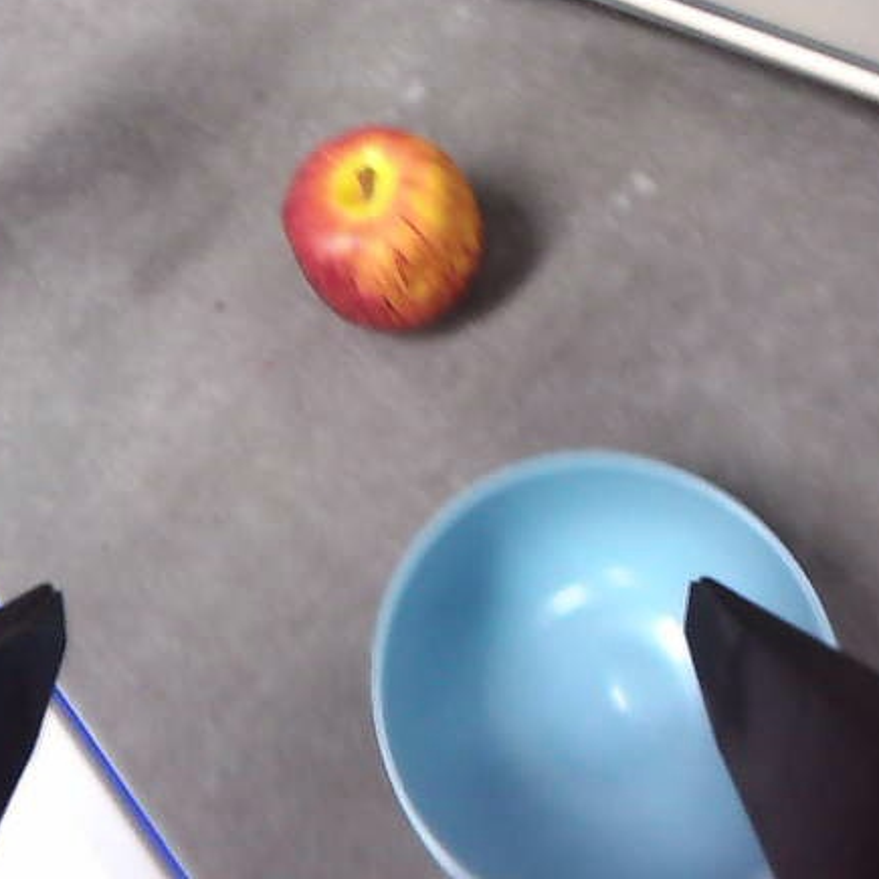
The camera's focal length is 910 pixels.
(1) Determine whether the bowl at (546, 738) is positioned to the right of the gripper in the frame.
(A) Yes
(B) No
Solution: A
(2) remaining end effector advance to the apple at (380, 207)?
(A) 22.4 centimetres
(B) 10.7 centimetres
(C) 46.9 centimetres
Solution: A
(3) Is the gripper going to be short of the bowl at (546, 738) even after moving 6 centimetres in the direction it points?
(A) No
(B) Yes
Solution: B
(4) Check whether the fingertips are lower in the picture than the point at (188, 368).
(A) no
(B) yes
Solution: B
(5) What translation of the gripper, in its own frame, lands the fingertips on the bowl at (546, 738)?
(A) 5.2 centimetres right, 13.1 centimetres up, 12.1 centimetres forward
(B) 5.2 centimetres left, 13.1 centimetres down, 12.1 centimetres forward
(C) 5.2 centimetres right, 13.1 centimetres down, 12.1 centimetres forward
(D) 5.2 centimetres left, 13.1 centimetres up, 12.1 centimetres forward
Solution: C
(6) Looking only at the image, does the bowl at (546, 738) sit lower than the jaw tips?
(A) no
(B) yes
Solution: B
